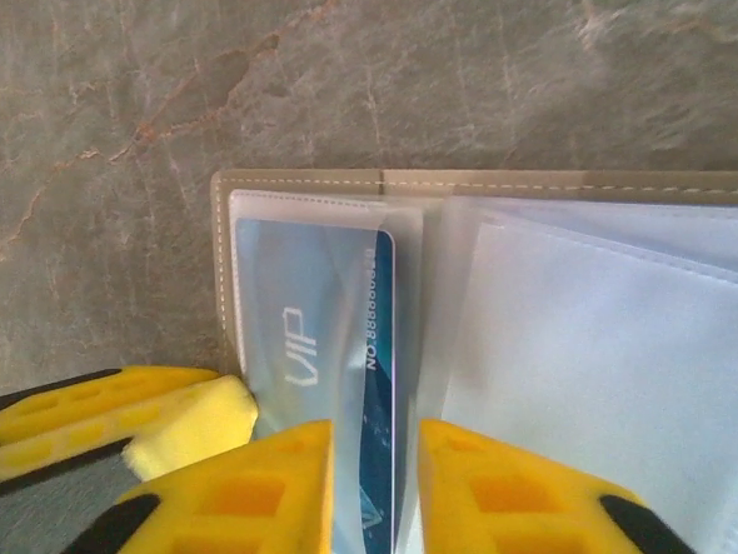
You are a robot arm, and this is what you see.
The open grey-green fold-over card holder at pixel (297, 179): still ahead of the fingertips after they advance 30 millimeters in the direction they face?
Yes
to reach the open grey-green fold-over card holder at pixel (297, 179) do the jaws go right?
No
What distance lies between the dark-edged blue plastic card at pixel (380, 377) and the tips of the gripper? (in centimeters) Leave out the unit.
2.0
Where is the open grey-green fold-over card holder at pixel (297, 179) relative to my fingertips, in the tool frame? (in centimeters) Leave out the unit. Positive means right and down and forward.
[-2.2, -3.3, 6.2]
